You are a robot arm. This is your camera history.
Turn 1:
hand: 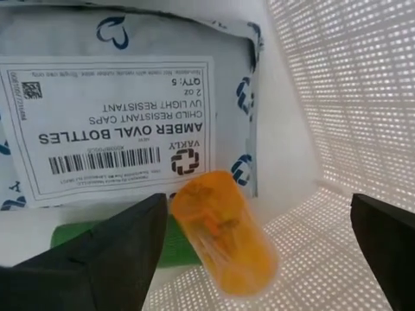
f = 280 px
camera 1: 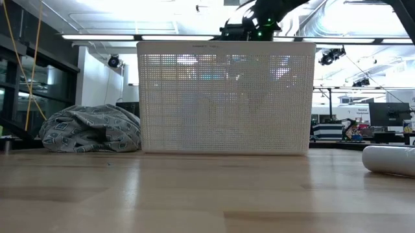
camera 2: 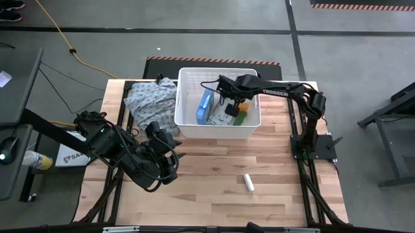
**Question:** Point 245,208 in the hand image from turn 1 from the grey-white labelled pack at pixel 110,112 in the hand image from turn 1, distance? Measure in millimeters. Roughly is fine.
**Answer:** around 87 mm

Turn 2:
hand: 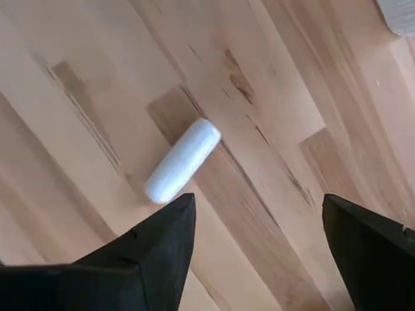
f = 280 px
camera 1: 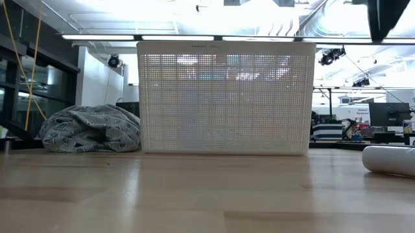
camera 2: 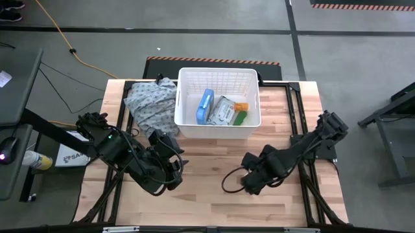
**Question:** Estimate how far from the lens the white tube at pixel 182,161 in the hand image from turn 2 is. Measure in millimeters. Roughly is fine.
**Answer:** around 234 mm

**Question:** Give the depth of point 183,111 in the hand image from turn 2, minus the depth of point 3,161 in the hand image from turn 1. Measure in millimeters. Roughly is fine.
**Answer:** 108 mm

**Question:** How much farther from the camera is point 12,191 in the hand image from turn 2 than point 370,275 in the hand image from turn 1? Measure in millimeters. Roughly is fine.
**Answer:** 117 mm

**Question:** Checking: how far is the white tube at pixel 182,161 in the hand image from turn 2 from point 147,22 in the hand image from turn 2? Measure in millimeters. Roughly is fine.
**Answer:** around 118 mm

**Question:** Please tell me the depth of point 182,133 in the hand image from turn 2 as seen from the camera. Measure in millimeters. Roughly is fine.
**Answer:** around 253 mm

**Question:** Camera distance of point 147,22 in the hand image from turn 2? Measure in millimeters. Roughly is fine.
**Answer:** around 234 mm

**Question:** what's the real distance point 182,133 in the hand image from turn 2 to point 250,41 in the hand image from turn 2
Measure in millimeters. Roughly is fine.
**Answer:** around 99 mm

